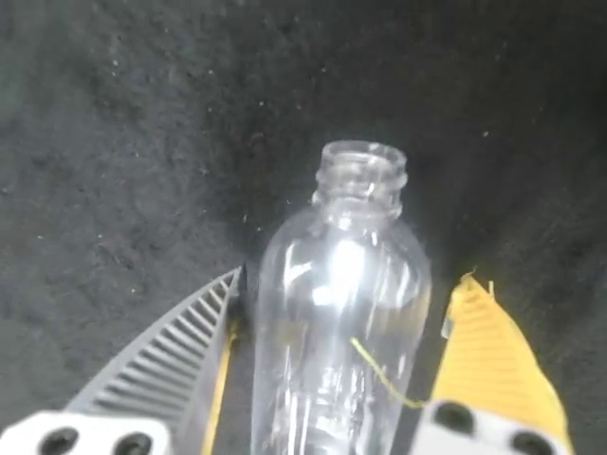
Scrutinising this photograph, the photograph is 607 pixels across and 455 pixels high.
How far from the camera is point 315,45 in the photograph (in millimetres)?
115

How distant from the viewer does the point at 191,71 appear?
0.119m

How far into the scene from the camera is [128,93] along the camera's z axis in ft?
0.391

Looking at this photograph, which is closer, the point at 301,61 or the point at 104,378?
the point at 104,378

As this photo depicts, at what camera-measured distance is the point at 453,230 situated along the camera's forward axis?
13.0cm

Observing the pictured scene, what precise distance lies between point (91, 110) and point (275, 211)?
59mm

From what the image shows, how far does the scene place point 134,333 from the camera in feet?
0.484

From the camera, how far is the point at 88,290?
143 mm

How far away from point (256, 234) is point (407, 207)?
47mm

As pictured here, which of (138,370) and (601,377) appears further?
(601,377)

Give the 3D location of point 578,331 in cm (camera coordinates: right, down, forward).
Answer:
(9.2, 3.5, 14.0)

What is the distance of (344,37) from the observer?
0.114m

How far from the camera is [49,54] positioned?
115mm

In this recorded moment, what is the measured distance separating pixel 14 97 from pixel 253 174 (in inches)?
2.73

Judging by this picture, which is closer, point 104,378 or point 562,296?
point 104,378

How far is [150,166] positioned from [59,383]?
0.094 m

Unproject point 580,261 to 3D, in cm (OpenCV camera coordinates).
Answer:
(8.7, 1.2, 13.0)

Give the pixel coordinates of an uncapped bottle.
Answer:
(334, 332)
